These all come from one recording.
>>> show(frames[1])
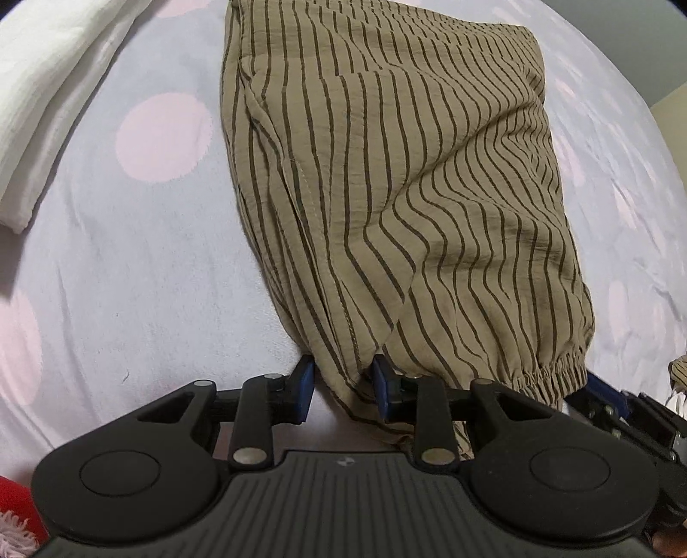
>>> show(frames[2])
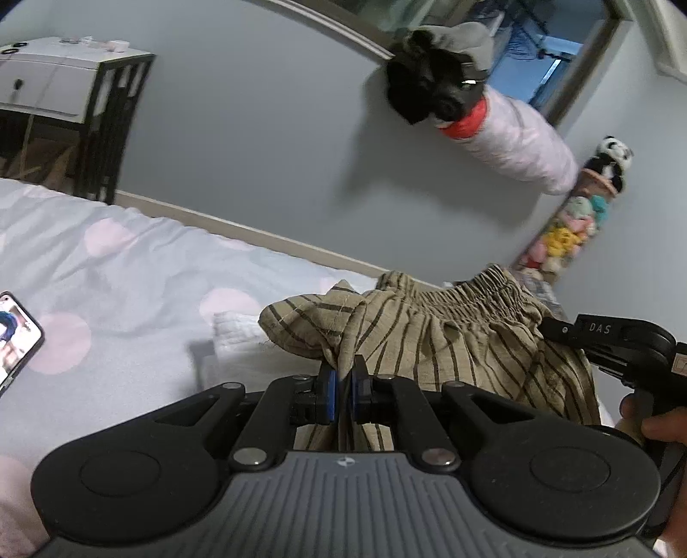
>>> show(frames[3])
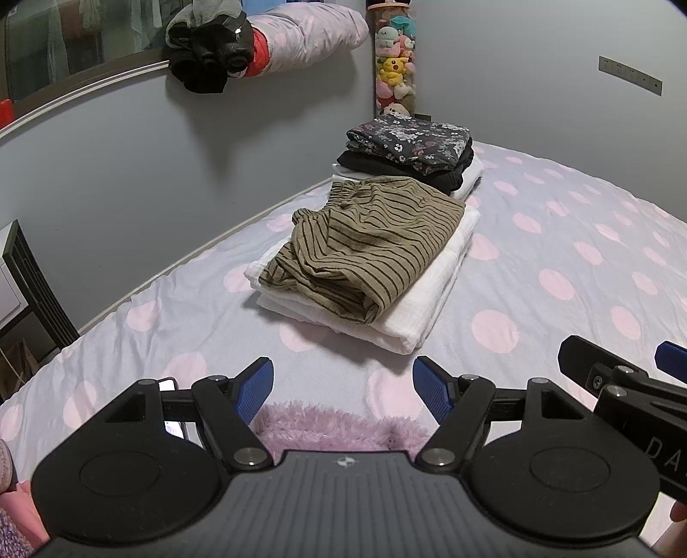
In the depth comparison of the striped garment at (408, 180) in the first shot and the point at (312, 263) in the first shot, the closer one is the point at (312, 263) in the first shot.
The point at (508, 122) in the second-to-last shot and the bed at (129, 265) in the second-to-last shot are 1.258 m apart.
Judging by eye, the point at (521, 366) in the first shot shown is 0.167 m from the camera.
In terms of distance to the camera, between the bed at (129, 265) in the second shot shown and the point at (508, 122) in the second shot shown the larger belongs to the point at (508, 122) in the second shot shown.
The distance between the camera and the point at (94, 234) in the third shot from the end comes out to 0.141 m.
